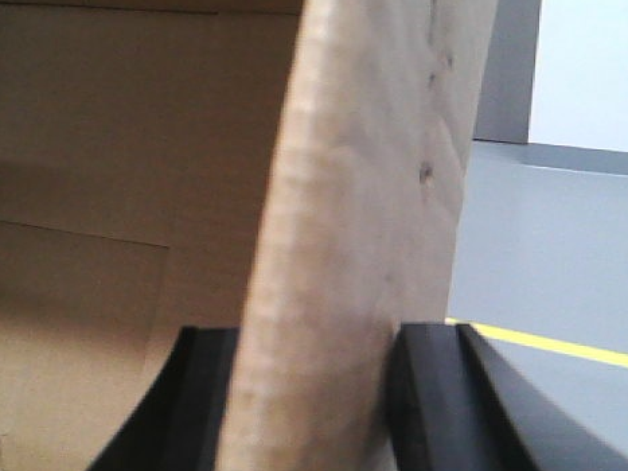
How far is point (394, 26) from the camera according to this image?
95mm

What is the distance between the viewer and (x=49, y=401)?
35.2 centimetres

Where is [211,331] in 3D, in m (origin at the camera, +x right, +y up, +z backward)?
(-0.016, -0.015, -0.103)

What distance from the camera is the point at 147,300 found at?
351 millimetres

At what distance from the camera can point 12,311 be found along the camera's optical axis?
36.8 centimetres

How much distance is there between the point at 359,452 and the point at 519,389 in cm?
2.4

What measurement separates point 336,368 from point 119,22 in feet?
1.114

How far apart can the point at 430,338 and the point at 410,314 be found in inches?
1.22

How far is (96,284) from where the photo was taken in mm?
360

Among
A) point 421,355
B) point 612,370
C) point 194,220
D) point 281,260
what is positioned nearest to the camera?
point 281,260

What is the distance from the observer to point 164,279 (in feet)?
1.150

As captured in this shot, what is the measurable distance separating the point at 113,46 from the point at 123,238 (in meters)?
0.110

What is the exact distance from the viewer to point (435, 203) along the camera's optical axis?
6.37 inches

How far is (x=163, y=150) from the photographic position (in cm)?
35.7

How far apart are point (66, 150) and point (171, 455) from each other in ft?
1.064

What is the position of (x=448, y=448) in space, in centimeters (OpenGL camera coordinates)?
(1.6, -2.6, -8.3)

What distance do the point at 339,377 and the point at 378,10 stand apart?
48mm

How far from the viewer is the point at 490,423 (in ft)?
0.287

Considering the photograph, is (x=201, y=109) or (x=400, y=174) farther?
(x=201, y=109)

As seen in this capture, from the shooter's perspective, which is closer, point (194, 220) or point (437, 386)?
point (437, 386)

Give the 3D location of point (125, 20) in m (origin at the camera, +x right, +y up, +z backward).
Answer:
(-0.107, 0.122, -0.371)

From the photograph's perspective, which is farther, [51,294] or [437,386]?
[51,294]

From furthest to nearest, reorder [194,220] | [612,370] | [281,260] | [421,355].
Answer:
1. [612,370]
2. [194,220]
3. [421,355]
4. [281,260]
